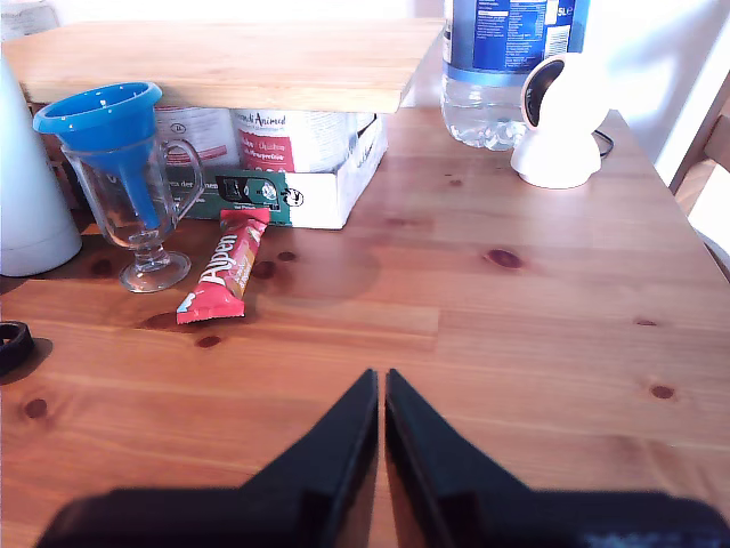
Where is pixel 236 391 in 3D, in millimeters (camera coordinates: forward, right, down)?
(318, -83, 72)

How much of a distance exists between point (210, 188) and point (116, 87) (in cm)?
12.7

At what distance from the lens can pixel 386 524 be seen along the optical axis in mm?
245

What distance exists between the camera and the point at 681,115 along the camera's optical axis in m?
0.68

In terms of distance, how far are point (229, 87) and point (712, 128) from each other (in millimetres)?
569

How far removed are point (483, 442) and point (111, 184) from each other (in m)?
0.30

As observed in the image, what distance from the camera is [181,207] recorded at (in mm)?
418

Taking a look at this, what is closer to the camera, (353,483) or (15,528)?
(353,483)

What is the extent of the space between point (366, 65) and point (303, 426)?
0.28 meters

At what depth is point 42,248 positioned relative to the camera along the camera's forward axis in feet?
1.42

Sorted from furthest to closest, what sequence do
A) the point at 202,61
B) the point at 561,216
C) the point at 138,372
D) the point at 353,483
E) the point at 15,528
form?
the point at 561,216 > the point at 202,61 > the point at 138,372 > the point at 15,528 > the point at 353,483

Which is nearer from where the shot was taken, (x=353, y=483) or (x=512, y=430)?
(x=353, y=483)

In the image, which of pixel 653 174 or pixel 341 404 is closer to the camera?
pixel 341 404

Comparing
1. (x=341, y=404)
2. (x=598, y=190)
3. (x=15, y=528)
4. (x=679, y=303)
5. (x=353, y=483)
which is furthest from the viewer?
(x=598, y=190)

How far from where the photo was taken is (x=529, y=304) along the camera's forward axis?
373 mm

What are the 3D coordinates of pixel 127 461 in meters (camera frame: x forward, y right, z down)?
(0.280, -0.131, 0.101)

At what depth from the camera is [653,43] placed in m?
0.64

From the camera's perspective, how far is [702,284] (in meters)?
0.38

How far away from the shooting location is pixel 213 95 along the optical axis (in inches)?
15.12

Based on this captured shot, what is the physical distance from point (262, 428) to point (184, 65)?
30.6 cm

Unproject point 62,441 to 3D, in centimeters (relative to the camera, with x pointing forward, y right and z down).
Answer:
(29.2, -17.4, 9.4)

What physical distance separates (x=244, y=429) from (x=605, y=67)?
24.99 inches

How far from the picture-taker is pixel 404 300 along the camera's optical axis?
1.258 ft
